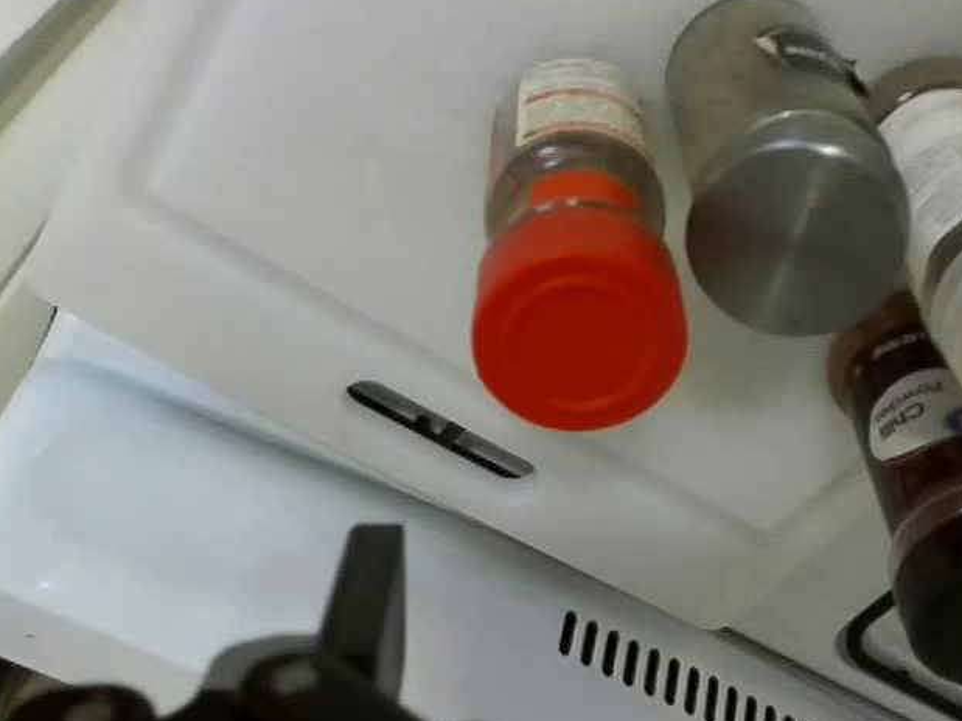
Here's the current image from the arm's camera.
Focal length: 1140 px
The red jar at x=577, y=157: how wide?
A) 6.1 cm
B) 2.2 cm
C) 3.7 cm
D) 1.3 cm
C

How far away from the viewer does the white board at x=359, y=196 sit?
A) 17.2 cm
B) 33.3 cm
B

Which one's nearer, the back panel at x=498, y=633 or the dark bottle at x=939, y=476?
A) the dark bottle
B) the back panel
A

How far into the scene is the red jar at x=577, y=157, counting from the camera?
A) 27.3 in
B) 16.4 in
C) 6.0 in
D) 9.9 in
D

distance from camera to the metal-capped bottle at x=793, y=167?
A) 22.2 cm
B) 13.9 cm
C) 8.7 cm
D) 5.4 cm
A

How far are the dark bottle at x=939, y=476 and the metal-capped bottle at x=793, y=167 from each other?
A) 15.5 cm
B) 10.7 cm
B

